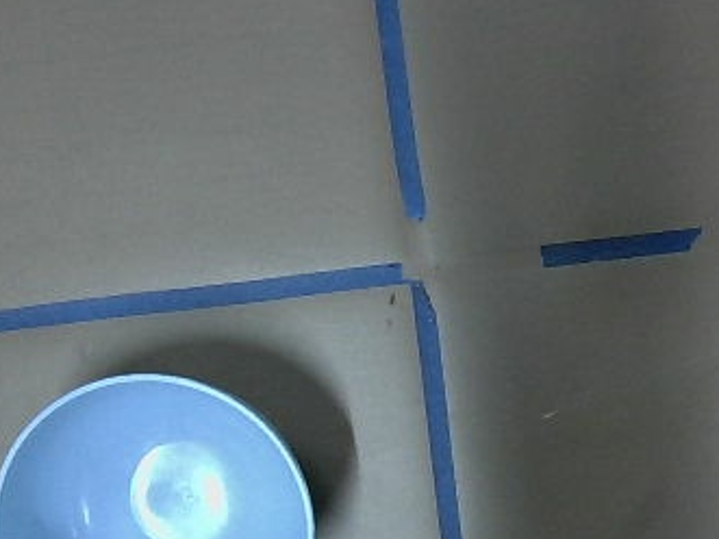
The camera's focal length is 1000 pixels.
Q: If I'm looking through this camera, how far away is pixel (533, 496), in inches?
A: 18.4
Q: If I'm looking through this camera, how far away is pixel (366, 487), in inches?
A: 18.8
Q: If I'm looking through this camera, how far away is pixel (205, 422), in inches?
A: 18.6
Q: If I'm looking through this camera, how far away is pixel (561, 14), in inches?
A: 17.7
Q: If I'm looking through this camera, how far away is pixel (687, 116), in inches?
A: 17.5
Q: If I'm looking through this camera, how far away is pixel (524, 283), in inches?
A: 18.1
